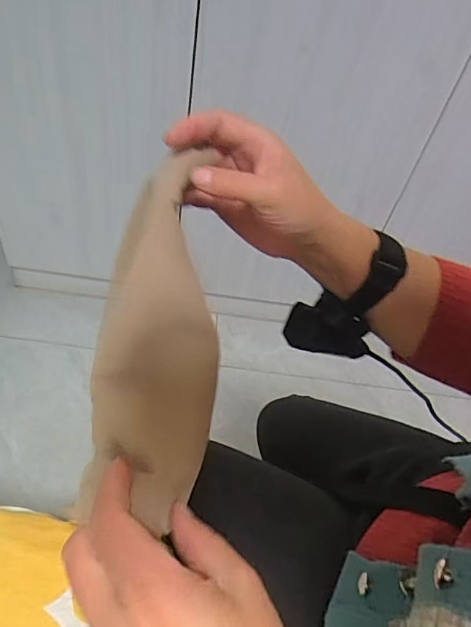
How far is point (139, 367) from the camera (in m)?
0.27
